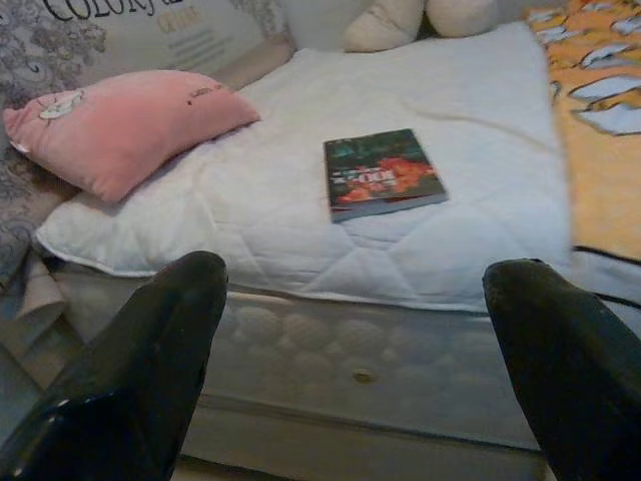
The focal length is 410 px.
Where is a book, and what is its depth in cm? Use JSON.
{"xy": [381, 173], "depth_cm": 54.4}
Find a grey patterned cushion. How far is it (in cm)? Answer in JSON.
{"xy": [60, 41], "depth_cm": 75.4}
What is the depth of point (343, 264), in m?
0.473
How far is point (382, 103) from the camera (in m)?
0.806
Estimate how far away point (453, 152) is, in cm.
56.5
